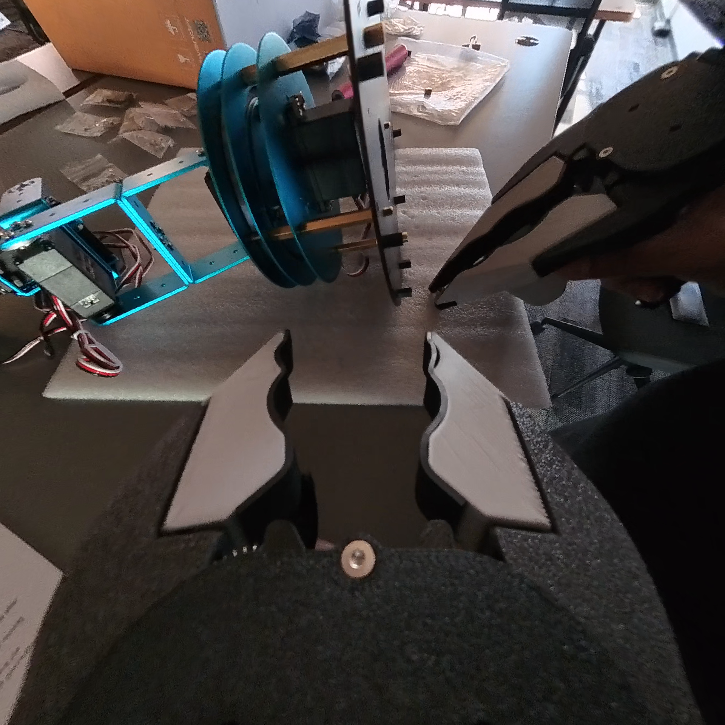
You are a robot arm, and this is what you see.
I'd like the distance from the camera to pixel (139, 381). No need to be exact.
19 centimeters
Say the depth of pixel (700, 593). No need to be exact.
14 centimeters
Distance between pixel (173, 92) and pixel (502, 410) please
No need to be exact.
55 centimeters
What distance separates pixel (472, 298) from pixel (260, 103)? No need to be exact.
15 centimeters
